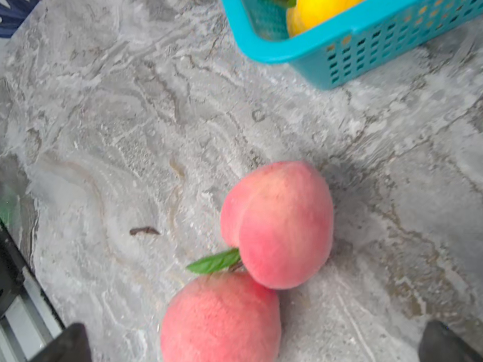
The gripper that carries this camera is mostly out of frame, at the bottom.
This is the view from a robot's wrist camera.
1. Left or right of the gripper: the green leaf located at [225, 260]? Reply in plain English.
Hmm, left.
2. Tell me how much farther the gripper must advance to line up with the green leaf located at [225, 260]. Reply in plain English.
Around 10.5 centimetres to go.
